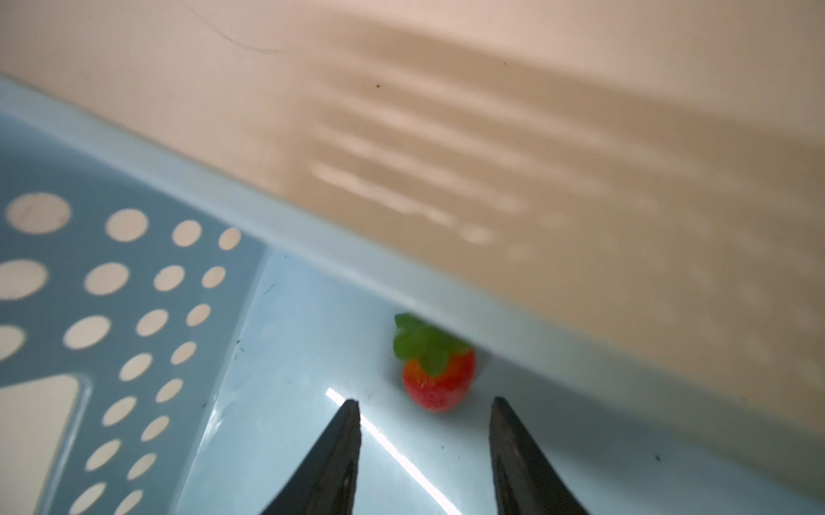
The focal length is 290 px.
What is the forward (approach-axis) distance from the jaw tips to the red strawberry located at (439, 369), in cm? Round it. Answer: About 1 centimeter.
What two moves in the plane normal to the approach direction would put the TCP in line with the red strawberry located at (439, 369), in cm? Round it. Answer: Right 1 centimeter, then up 1 centimeter.
